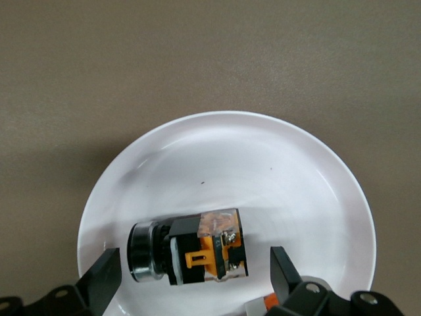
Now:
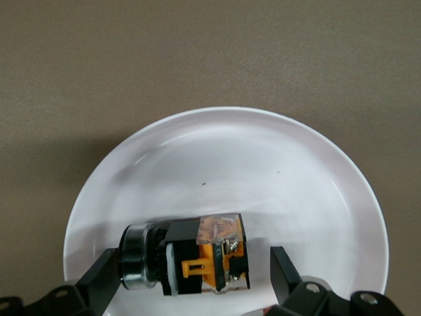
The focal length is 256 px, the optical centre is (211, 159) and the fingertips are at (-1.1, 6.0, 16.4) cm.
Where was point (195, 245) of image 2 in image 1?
[197, 238]
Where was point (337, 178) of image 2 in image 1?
[325, 172]
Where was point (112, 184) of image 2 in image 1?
[118, 186]
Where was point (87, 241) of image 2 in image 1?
[98, 240]
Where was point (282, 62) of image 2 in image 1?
[269, 67]
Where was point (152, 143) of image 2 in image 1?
[154, 148]
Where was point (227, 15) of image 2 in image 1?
[216, 26]
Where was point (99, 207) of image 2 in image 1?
[107, 209]
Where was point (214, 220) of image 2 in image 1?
[214, 215]
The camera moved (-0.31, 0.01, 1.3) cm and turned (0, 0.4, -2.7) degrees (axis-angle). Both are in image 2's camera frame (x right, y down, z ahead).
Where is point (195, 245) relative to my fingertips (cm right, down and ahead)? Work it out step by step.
Same point in image 1: (197, 238)
Lens distortion: small
Without the rotation = (197, 238) rotated by (0, -0.4, 2.7) degrees = (191, 237)
Parallax in y = 237 - 245 = -8 px, too small to triangulate
Estimated depth: about 12.5 cm
Right of the camera = (x - centre x) * depth / focal length = (195 - 211) * 12.5 / 256 = -0.8 cm
Down from the camera = (y - centre y) * depth / focal length = (245 - 159) * 12.5 / 256 = 4.2 cm
From the fingertips = (right, down, depth) - fingertips = (-0.8, 4.2, 12.5) - (-1.1, 6.0, 16.4) = (0.3, -1.8, -3.9) cm
Between the fingers? no
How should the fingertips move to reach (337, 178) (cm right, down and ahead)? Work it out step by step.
Same point in image 1: (325, 172)
Lens distortion: small
Without the rotation = (325, 172) rotated by (0, -0.4, 2.7) degrees = (322, 177)
Parallax in x = 322 - 337 = -15 px
Pixels from centre = 322 - 211 = 111 px
Depth = (focal length * move right - pixels from centre * move ahead) / parallax = (256 * (-0.31) - 111 * 1.3) / (-15) = (-79.36 - 144.3) / (-15) = -223.66 / (-15) = 14.9 cm
Right of the camera = (x - centre x) * depth / focal length = (337 - 211) * 14.9 / 256 = 7.3 cm
Down from the camera = (y - centre y) * depth / focal length = (178 - 159) * 14.9 / 256 = 1.1 cm
From the fingertips = (right, down, depth) - fingertips = (7.3, 1.1, 14.9) - (-1.1, 6.0, 16.4) = (8.4, -4.9, -1.5) cm
Between the fingers? no
